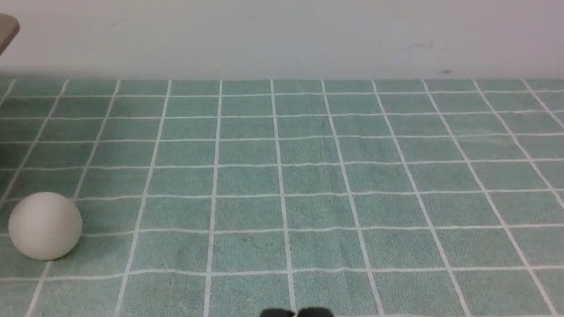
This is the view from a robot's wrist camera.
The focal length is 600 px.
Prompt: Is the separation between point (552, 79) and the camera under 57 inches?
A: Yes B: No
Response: A

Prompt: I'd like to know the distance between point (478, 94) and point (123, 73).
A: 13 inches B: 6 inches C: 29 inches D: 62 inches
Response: A

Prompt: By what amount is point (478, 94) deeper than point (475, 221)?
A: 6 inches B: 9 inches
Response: A

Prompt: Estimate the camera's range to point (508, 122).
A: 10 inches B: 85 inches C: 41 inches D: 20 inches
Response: D

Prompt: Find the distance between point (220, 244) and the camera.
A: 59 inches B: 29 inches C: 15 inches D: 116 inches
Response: C

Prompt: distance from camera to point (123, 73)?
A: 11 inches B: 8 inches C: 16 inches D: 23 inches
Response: D

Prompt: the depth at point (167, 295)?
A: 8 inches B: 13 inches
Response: B

